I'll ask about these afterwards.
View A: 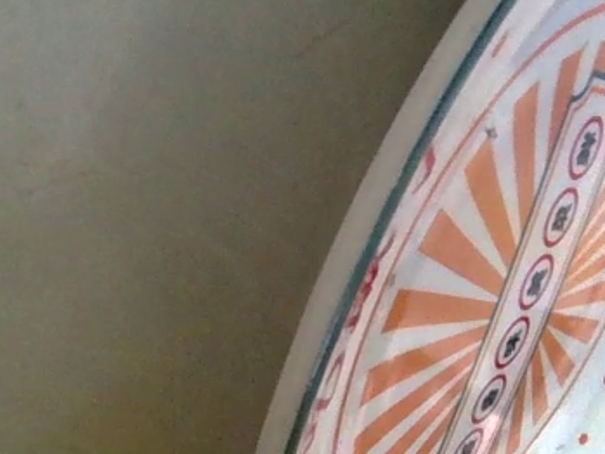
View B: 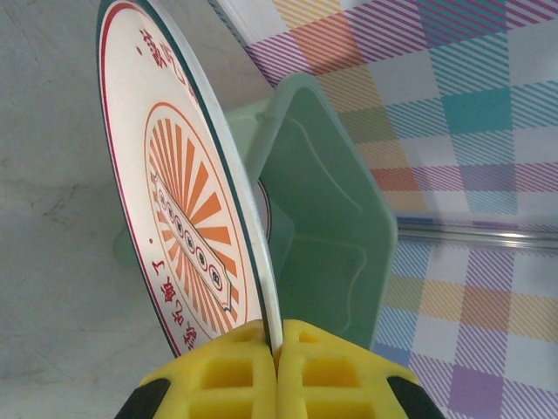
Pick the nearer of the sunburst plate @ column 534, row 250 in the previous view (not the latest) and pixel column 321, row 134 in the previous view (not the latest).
Comparing how far the sunburst plate @ column 534, row 250 in the previous view (not the latest) and pixel column 321, row 134 in the previous view (not the latest) are from the camera, the nearer is pixel column 321, row 134 in the previous view (not the latest).

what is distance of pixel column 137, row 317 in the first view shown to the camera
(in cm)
Along the camera's viewing axis, pixel column 137, row 317 in the first view shown is 7.2 cm out.

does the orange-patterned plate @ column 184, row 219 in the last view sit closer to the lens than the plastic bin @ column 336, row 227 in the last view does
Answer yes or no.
Yes

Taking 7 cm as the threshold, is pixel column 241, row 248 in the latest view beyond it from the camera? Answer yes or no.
Yes

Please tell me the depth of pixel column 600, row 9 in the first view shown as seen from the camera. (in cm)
The distance between the lens and pixel column 600, row 9 in the first view shown is 10.6 cm.

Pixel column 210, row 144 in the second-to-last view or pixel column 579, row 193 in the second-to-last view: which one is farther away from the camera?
For pixel column 210, row 144 in the second-to-last view versus pixel column 579, row 193 in the second-to-last view, the deeper object is pixel column 579, row 193 in the second-to-last view.

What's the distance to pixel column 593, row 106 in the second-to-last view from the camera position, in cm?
The distance between the lens and pixel column 593, row 106 in the second-to-last view is 11.8 cm.

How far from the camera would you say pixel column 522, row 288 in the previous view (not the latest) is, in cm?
The distance between the lens and pixel column 522, row 288 in the previous view (not the latest) is 13.0 cm.

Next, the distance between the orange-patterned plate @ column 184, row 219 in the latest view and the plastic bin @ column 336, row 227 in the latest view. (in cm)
Straight-line distance, the orange-patterned plate @ column 184, row 219 in the latest view to the plastic bin @ column 336, row 227 in the latest view: 47.0 cm.

